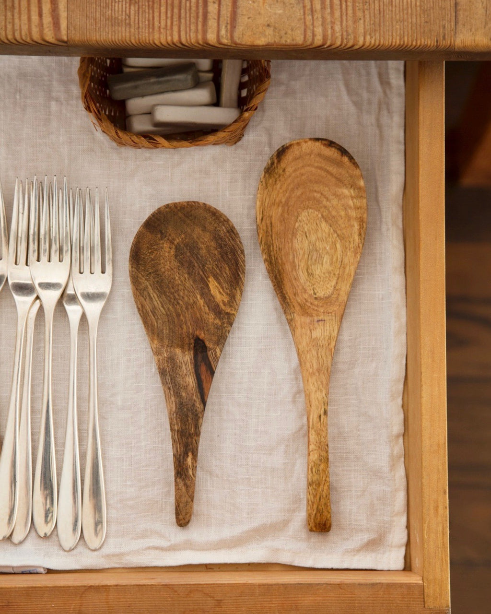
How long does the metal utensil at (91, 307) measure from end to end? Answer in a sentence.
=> The longest side of the metal utensil at (91, 307) is approximately 7.9 inches.
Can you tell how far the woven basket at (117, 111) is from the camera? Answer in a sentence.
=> By my estimate, the woven basket at (117, 111) is 20.1 inches from the camera.
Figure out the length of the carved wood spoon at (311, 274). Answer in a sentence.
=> The object referred to as the carved wood spoon at (311, 274) is roughly 8.8 inches long.
